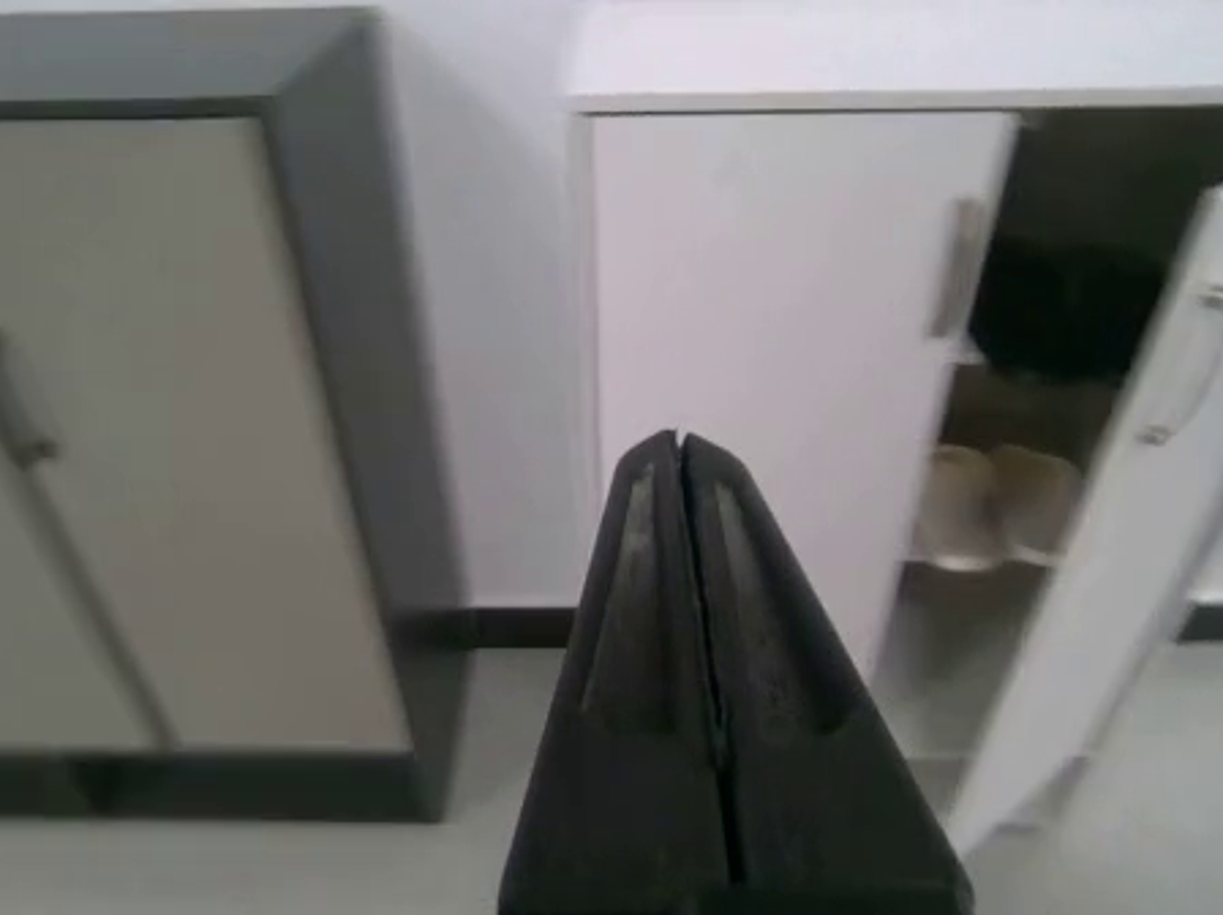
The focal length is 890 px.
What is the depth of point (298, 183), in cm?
59.6
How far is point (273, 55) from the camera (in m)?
0.636
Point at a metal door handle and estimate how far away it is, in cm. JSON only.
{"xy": [971, 208], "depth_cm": 58.2}
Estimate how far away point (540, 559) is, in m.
1.194
